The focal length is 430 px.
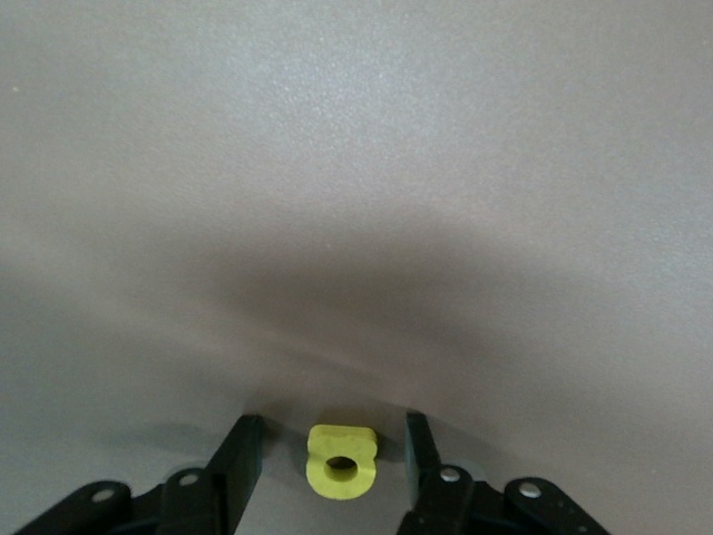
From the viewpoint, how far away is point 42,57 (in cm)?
12.8

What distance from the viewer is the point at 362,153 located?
134 mm

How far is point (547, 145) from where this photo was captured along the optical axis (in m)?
0.13

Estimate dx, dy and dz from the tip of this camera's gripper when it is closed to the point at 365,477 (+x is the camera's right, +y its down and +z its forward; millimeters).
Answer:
(12, 9, -15)

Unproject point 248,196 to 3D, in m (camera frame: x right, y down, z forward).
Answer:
(-0.035, -0.024, 0.136)

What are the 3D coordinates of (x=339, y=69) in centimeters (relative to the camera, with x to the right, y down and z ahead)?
(-0.6, -6.1, 12.9)

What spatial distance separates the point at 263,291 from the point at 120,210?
0.170ft

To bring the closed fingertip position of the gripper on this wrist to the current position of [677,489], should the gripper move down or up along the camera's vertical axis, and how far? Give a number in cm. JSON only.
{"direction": "down", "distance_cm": 1.9}

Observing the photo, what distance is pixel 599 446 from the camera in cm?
15.5

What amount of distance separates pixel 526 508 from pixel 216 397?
103 mm

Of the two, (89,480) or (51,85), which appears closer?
(51,85)

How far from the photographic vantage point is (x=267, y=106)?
5.16 inches

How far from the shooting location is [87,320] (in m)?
0.14

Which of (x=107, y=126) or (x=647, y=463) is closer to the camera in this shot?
(x=107, y=126)

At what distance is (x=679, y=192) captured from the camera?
13.7cm

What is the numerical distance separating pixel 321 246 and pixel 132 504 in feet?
0.28

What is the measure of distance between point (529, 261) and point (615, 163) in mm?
40

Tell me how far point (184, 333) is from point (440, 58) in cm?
12.0

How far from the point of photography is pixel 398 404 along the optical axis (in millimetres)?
151

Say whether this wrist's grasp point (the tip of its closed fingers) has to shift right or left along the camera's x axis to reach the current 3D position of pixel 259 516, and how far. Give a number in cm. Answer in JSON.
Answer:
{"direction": "left", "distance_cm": 2.7}

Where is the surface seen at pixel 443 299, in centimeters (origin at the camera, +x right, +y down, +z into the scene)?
(2.8, 0.9, 14.4)

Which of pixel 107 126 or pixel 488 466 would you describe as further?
pixel 488 466

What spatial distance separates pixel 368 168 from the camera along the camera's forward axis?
13.5cm

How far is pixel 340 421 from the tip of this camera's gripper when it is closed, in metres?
0.01

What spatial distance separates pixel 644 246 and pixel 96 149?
0.18 meters
